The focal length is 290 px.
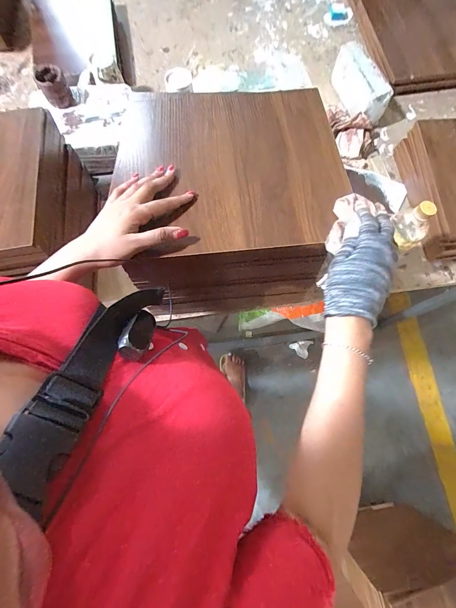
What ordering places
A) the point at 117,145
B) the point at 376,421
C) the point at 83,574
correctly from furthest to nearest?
the point at 376,421, the point at 117,145, the point at 83,574

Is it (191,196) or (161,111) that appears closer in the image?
(191,196)

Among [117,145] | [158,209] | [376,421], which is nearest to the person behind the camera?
[158,209]

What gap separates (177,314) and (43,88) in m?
0.632

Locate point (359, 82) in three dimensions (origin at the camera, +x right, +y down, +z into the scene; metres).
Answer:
(0.364, -0.613, 0.809)

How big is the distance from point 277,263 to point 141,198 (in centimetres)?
22.9

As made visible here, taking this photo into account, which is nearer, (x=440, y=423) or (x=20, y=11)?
(x=20, y=11)

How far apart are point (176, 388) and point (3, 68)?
123.6cm

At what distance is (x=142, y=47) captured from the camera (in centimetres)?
92.2

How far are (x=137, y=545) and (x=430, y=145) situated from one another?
34.76 inches

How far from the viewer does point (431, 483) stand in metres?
1.166

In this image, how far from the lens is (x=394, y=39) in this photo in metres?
0.997

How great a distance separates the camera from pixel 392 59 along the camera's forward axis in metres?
1.040

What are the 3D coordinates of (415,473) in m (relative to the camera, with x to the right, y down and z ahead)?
(0.780, 0.703, 1.215)

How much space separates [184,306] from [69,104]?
600 millimetres

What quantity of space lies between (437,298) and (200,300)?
3.126 ft

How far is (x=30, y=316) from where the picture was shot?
233 millimetres

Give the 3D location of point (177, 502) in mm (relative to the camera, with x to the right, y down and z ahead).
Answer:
(-32, 127, 187)

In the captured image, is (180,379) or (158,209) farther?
(158,209)

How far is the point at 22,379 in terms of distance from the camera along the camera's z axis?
0.196 meters

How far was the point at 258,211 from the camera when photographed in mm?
418

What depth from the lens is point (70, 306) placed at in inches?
10.59

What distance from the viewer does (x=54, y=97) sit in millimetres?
713
